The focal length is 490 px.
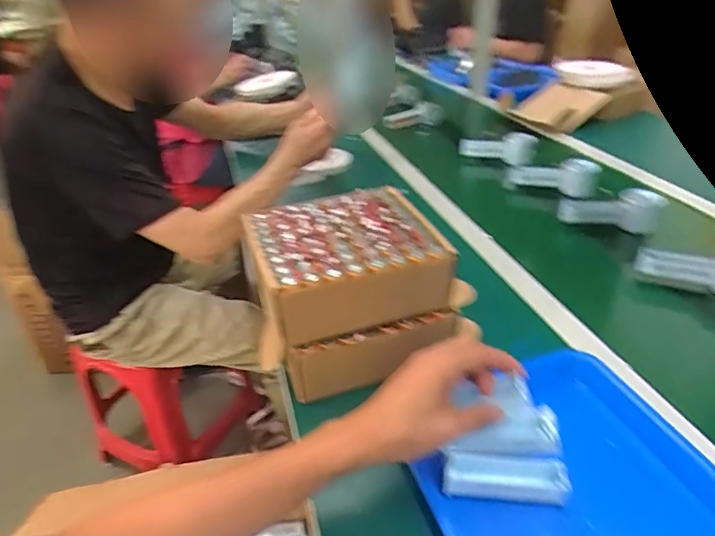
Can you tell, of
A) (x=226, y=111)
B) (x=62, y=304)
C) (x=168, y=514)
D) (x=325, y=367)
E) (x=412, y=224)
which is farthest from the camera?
(x=226, y=111)

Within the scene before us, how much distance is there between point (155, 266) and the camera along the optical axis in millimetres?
926

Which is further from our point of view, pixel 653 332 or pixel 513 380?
pixel 653 332

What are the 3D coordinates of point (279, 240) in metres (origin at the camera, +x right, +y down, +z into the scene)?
(-0.088, -0.031, 0.550)

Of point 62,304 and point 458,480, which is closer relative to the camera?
point 458,480

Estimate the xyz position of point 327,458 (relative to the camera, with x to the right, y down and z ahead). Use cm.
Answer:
(-2.4, 15.1, 38.7)

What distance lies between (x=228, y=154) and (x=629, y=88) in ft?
3.504

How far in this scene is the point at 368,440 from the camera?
38.9 centimetres

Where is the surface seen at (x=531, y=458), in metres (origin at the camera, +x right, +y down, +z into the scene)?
(0.153, 0.167, 0.429)

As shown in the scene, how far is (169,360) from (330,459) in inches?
28.73

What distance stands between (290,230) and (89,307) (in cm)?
62.4

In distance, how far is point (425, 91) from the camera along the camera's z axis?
1.446 metres

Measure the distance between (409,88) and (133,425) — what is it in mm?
1223

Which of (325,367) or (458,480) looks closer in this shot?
(458,480)

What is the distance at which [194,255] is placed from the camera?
87.3 cm

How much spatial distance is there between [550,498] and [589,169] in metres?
0.679

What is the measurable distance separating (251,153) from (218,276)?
1.080 ft

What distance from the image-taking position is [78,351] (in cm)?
102.3

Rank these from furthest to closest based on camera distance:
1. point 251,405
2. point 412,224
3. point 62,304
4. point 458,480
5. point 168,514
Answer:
point 251,405, point 62,304, point 412,224, point 458,480, point 168,514

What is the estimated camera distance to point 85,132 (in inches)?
27.80

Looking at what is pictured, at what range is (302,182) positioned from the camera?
1.017 m

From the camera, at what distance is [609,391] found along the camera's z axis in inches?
20.08

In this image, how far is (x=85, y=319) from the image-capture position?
0.983 m
